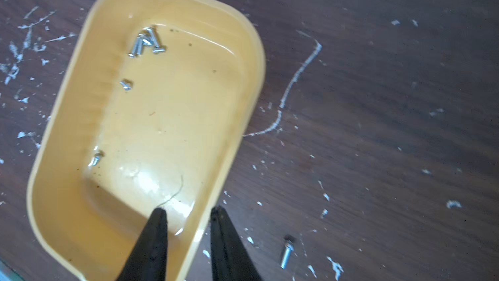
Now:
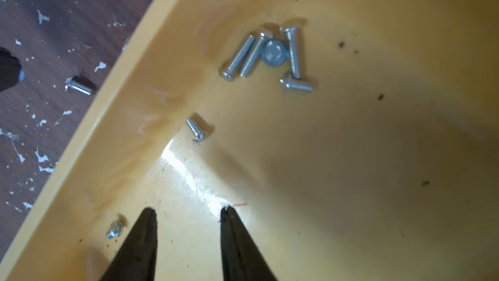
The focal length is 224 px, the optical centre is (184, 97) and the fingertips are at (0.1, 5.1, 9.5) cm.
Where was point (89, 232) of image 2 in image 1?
[82, 164]
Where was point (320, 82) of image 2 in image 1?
[167, 46]
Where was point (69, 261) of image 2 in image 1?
[72, 184]
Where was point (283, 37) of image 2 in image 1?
[148, 33]
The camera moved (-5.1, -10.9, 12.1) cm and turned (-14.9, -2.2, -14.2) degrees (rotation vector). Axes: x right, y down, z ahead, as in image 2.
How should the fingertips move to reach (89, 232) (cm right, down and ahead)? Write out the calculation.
In image 1: (82, 164)
Lens distortion: small
Corrected for the turn = (82, 164) rotated by (14.9, 2.2, 14.2) degrees = (89, 79)
Disparity in y = 79 − 232 = -153 px
Pixels from centre = 79 − 97 = -18 px
Depth = (focal length × move down − pixels from centre × move ahead) ÷ disparity = (224 × (-10.9) − (-18) × 12.1) ÷ (-153) = (-2441.6 − (-217.8)) ÷ (-153) = -2223.8 ÷ (-153) = 14.5 cm
Right of the camera ≈ -6.1 cm
Down from the camera ≈ 8.2 cm
From the fingertips = (right, down, depth) − fingertips = (-6.1, 8.2, 14.5) − (0.1, 5.1, 9.5) = (-6.2, 3.1, 5.0) cm
Between the fingers? no
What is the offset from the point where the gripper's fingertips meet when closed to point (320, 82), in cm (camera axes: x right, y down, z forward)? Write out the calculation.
In image 1: (167, 46)
Lens distortion: small
Corrected for the turn = (167, 46) rotated by (14.9, 2.2, 14.2) degrees = (196, -22)
Disparity in x = 196 − 320 = -124 px
Pixels from centre = 196 − 184 = 12 px
Depth = (focal length × move right − pixels from centre × move ahead) ÷ disparity = (224 × (-5.1) − 12 × 12.1) ÷ (-124) = (-1142.4 − 145.2) ÷ (-124) = -1287.6 ÷ (-124) = 10.4 cm
Right of the camera = (x − centre x) × depth ÷ focal length = (320 − 184) × 10.4 ÷ 224 = 6.3 cm
Down from the camera = (y − centre y) × depth ÷ focal length = (82 − 97) × 10.4 ÷ 224 = -0.7 cm
From the fingertips = (right, down, depth) − fingertips = (6.3, -0.7, 10.4) − (0.1, 5.1, 9.5) = (6.2, -5.8, 0.9) cm
Between the fingers? no
